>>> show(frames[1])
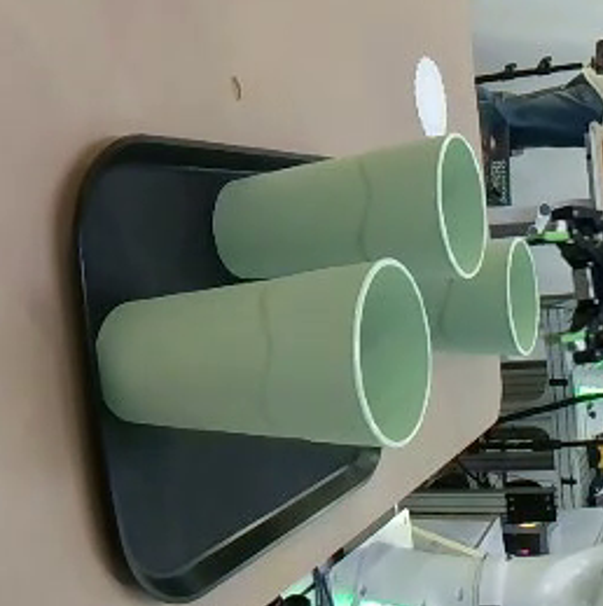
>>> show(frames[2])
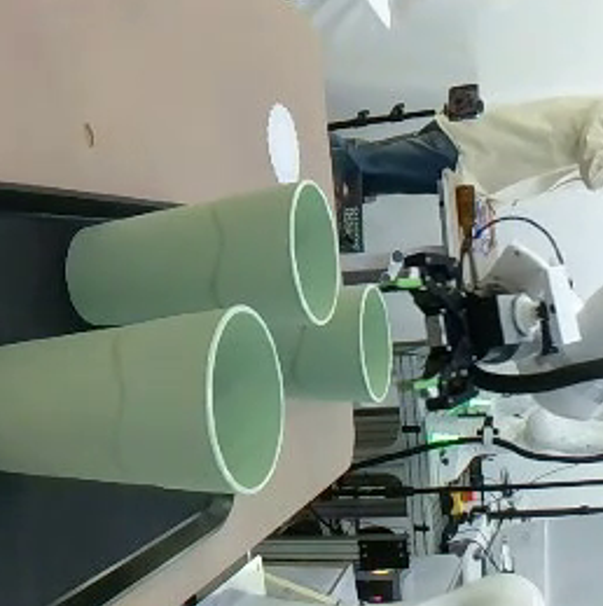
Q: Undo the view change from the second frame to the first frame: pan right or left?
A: Right
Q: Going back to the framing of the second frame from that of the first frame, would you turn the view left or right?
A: Right
